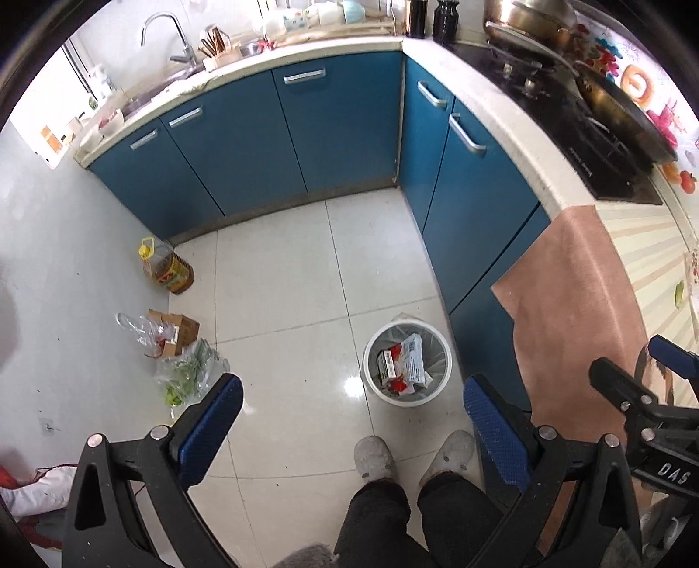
1. pixel column 319, row 490 or pixel column 484, row 474 nearer to camera
pixel column 484, row 474
2. Which is the far one, pixel column 133, row 197 or pixel column 223, row 252?
pixel column 223, row 252
3. Pixel column 202, row 233 closer than pixel column 330, row 358?
no
